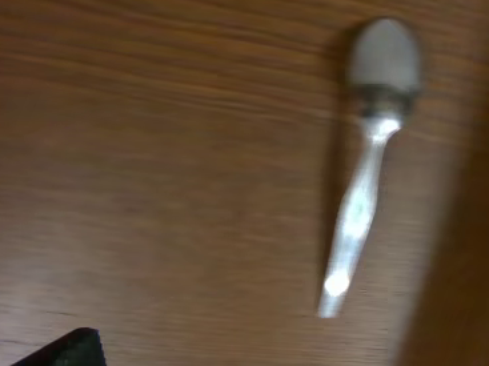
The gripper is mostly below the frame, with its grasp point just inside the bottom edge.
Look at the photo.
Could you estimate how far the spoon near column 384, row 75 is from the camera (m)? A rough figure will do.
0.17
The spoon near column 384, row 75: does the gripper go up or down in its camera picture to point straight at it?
up
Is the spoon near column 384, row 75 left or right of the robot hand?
right
